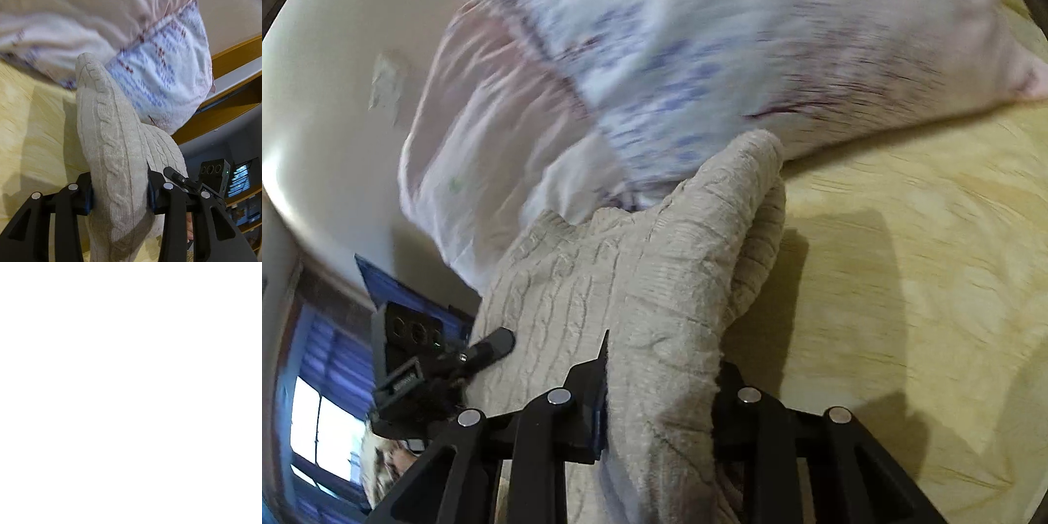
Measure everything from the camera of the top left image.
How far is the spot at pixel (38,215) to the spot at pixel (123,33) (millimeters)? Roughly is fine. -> 264
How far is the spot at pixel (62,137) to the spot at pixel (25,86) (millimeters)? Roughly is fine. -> 99
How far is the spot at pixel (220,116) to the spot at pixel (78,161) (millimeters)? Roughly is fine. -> 1815
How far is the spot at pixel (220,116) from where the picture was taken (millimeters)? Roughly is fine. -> 1416
